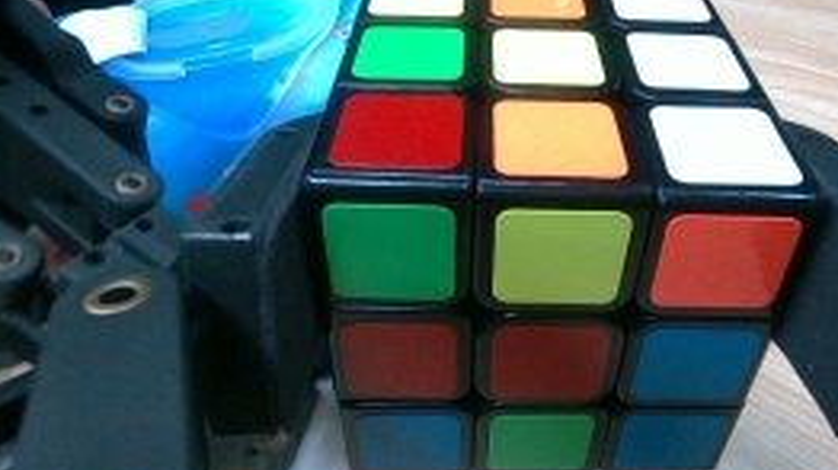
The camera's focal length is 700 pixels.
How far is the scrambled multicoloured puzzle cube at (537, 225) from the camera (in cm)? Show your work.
Real size ≈ 5.0 cm
Edge pixels: (311, 225), (810, 225)
Size in pixels = 810 - 311 = 499 px
Depth = focal length × real size / size in pixels = 700 × 5.0 / 499 = 7.0 cm
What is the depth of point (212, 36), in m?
0.301
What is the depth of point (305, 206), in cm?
6.7
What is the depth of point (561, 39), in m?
0.090
